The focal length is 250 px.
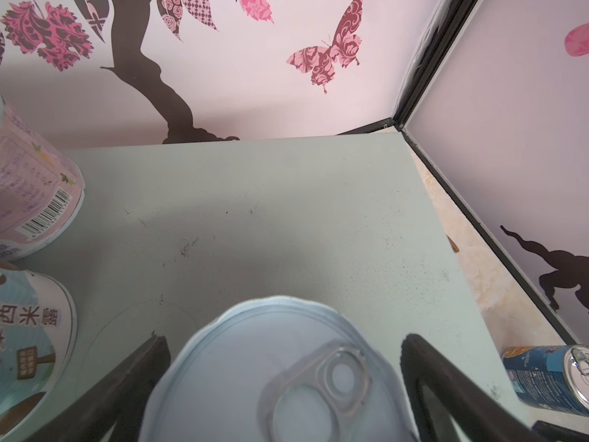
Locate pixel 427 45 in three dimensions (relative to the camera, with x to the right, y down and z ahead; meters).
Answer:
(0.321, -0.399, 0.600)

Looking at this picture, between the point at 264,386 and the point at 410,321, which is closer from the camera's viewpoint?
the point at 264,386

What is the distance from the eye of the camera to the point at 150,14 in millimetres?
329

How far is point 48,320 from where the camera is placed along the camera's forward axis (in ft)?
0.36

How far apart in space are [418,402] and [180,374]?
0.259 ft

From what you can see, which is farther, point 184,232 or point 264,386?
point 184,232

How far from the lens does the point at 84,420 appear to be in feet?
0.19

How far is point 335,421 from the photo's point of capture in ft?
0.23

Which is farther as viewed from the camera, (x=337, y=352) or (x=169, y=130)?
(x=169, y=130)

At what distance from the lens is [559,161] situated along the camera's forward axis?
0.48 meters

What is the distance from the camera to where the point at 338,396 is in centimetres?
7.4

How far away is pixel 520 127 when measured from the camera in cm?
51.3

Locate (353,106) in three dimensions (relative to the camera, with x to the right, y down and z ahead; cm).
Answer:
(15.7, -29.0, 66.6)

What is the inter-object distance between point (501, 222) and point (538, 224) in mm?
71

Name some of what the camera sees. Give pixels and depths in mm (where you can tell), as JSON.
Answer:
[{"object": "seventh can", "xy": [270, 374]}, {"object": "blue can", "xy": [568, 382], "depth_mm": 371}]

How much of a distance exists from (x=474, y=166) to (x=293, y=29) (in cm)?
52.0

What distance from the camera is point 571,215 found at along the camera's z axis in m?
0.49

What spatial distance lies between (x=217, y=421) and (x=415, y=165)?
7.51 inches
